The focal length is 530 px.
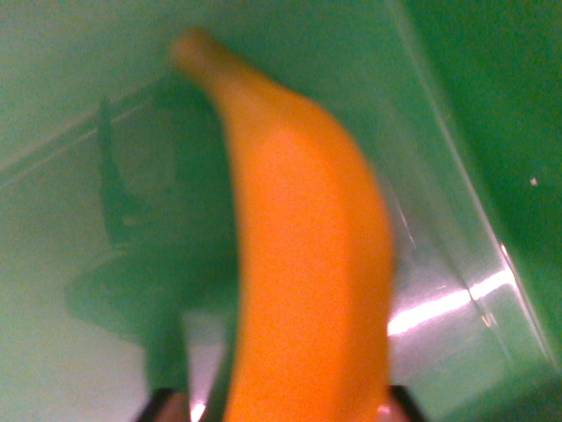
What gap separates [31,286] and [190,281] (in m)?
0.04

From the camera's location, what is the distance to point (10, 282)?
0.14m

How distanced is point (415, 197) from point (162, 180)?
69 millimetres

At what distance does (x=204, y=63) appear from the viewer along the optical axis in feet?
0.44

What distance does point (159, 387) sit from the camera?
148 millimetres

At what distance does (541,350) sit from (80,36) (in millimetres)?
157

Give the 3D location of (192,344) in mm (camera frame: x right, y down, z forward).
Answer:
(-25, 35, 148)

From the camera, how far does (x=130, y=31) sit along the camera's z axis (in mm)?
133

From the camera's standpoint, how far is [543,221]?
14.2cm

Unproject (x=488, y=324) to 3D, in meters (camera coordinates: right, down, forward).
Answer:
(0.061, 0.032, 0.161)

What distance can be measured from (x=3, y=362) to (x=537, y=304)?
0.15m

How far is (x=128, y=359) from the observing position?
0.15m

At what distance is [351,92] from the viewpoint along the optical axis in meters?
0.14

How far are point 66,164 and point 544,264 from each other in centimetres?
13.2

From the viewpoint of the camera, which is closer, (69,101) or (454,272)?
(69,101)

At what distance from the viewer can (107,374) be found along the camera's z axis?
14.6 cm

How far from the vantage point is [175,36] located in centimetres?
13.4

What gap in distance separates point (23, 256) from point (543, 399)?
0.16m

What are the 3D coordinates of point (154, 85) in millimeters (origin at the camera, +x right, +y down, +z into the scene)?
(-33, -33, 135)

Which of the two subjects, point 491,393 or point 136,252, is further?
point 491,393

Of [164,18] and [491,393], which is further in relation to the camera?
[491,393]
